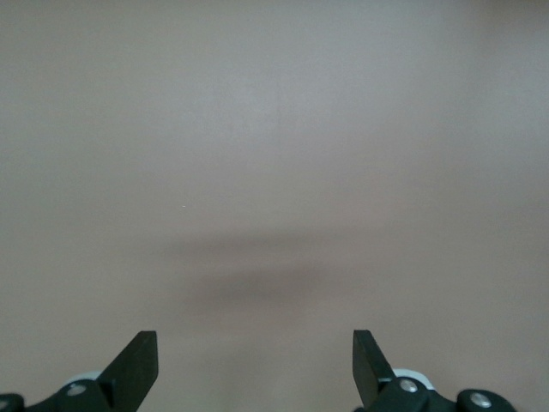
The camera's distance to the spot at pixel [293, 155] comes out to 58 cm.
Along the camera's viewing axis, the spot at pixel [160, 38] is 54 cm out.
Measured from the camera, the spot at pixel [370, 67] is 57 cm away.
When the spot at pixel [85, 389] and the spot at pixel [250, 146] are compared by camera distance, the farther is the spot at pixel [250, 146].
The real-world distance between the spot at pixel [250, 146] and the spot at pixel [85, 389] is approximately 50 cm.
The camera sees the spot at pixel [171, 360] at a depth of 63 cm.
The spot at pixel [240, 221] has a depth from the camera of 60 cm.
